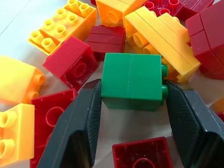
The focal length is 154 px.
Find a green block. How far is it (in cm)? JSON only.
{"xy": [133, 81], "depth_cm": 9.4}
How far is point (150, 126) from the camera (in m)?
0.10
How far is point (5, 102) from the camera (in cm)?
10.4
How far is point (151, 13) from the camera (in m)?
0.12
